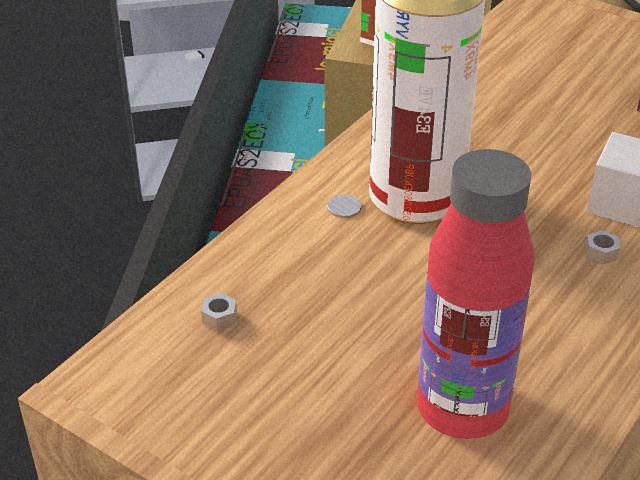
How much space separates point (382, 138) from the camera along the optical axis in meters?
0.582

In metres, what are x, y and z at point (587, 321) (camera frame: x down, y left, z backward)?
(0.040, -0.132, -0.552)

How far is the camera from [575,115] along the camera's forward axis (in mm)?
691

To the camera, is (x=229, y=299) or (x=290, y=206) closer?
(x=229, y=299)

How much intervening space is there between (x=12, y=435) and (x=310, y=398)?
165.6 cm

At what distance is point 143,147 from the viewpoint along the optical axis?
2.713m

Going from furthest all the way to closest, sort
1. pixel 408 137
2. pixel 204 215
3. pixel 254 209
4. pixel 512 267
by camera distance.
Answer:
pixel 204 215 → pixel 254 209 → pixel 408 137 → pixel 512 267

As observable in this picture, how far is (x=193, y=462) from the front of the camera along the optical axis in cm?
48.5

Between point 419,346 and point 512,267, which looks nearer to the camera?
point 512,267

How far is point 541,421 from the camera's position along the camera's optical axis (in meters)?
0.503

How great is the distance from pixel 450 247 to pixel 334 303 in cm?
13.5

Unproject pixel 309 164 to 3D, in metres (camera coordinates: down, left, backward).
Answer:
(-0.044, 0.006, -0.652)

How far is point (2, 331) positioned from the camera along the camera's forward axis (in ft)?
7.384

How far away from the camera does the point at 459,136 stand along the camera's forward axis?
1.889 ft

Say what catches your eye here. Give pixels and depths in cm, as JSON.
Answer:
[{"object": "nut", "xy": [219, 305], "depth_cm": 55.5}, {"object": "bottle", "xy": [476, 297], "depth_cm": 44.0}]

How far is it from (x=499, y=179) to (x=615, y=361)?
153mm

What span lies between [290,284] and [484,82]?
0.748ft

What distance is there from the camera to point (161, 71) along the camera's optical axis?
251.9 centimetres
